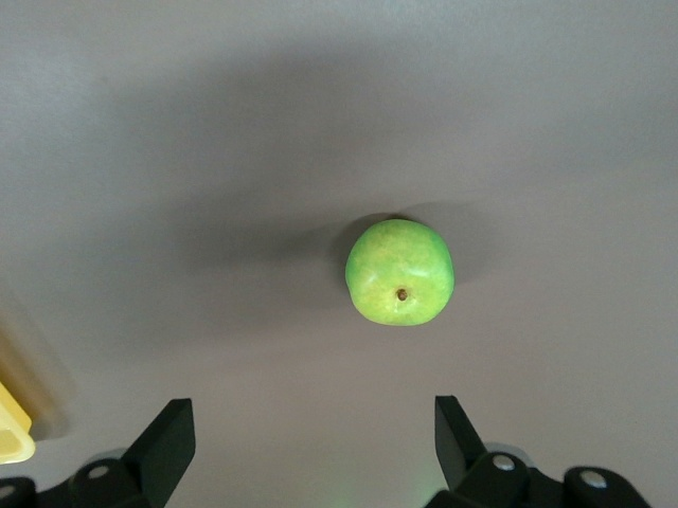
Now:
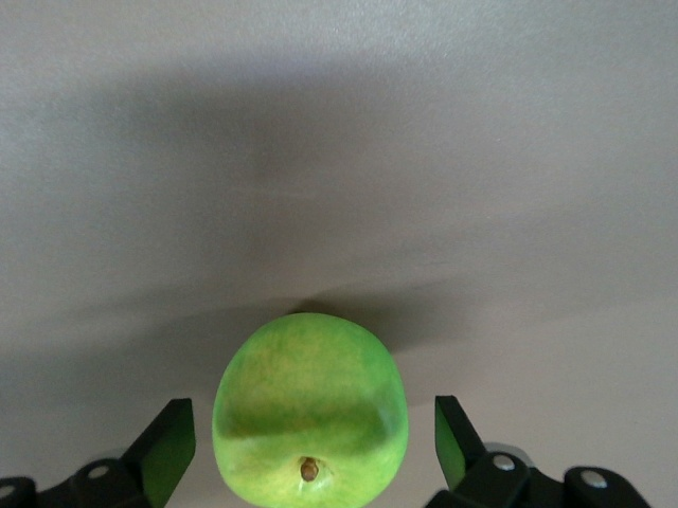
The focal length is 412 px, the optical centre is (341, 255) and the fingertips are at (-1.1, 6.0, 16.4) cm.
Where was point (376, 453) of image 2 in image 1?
[438, 283]
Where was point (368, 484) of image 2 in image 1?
[433, 302]
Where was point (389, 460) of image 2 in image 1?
[445, 288]
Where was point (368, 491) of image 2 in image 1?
[434, 307]
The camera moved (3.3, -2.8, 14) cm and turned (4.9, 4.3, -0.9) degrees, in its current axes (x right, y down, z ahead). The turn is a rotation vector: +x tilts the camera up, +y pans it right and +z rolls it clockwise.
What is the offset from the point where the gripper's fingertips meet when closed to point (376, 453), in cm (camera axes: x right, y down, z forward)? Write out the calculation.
Match in image 1: (438, 283)
Lens distortion: small
With the camera's turn undone = (438, 283) rotated by (-4.9, -4.3, 0.9) degrees = (406, 319)
Disparity in y = 319 - 453 = -134 px
Pixels from centre = 319 - 255 = 64 px
Depth = (focal length * move down - pixels from centre * move ahead) / disparity = (412 * (-2.8) - 64 * 14) / (-134) = (-1153.6 - 896) / (-134) = -2049.6 / (-134) = 15.3 cm
Right of the camera = (x - centre x) * depth / focal length = (376 - 341) * 15.3 / 412 = 1.3 cm
Down from the camera = (y - centre y) * depth / focal length = (453 - 255) * 15.3 / 412 = 7.4 cm
From the fingertips = (right, down, depth) - fingertips = (1.3, 7.4, 15.3) - (-1.1, 6.0, 16.4) = (2.4, 1.4, -1.1) cm
Between the fingers? maybe
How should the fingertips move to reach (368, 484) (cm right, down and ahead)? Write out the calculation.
Match in image 1: (433, 302)
Lens distortion: small
With the camera's turn undone = (433, 302) rotated by (-4.9, -4.3, 0.9) degrees = (401, 338)
Disparity in y = 338 - 484 = -146 px
Pixels from centre = 338 - 255 = 83 px
Depth = (focal length * move down - pixels from centre * move ahead) / disparity = (412 * (-2.8) - 83 * 14) / (-146) = (-1153.6 - 1162) / (-146) = -2315.6 / (-146) = 15.9 cm
Right of the camera = (x - centre x) * depth / focal length = (368 - 341) * 15.9 / 412 = 1.0 cm
Down from the camera = (y - centre y) * depth / focal length = (484 - 255) * 15.9 / 412 = 8.8 cm
From the fingertips = (right, down, depth) - fingertips = (1.0, 8.8, 15.9) - (-1.1, 6.0, 16.4) = (2.1, 2.8, -0.5) cm
Between the fingers? no
